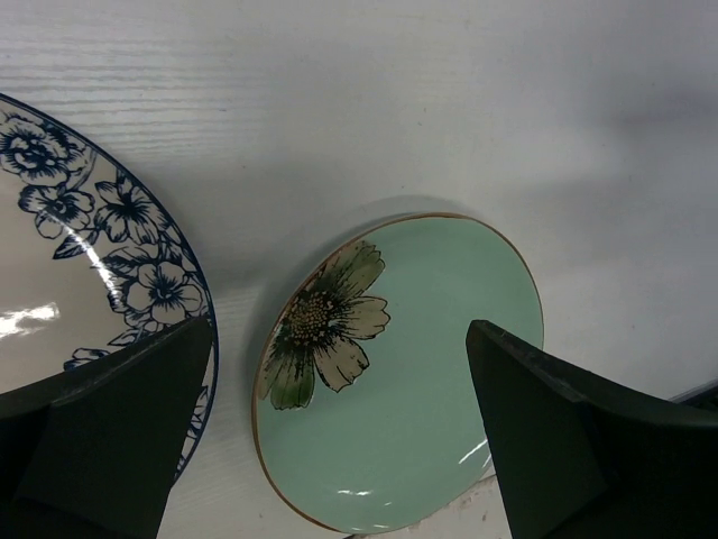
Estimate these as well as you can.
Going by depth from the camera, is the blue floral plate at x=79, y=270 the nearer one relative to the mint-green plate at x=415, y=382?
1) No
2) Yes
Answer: 2) Yes
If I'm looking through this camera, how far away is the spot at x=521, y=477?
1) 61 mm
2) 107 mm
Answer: 2) 107 mm
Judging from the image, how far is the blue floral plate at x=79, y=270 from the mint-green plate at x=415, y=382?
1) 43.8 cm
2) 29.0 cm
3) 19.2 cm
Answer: 3) 19.2 cm
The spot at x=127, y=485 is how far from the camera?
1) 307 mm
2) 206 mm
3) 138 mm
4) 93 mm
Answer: 4) 93 mm
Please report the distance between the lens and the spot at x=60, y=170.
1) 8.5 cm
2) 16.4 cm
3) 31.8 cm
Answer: 2) 16.4 cm
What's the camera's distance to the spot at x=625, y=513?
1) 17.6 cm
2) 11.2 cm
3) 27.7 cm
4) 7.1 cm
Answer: 4) 7.1 cm
